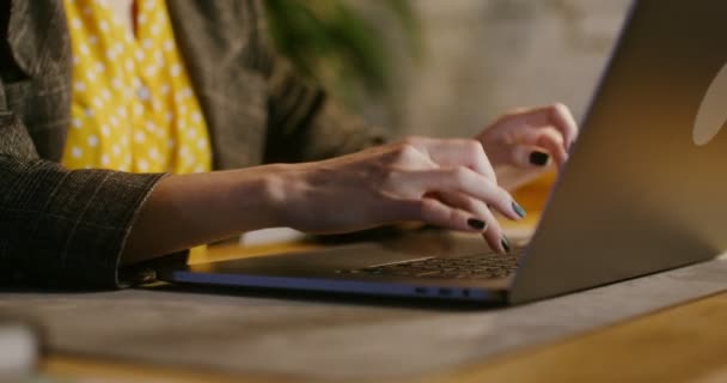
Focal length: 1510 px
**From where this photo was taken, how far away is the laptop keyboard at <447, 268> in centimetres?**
The laptop keyboard at <447, 268> appears at a camera distance of 105.8 centimetres.

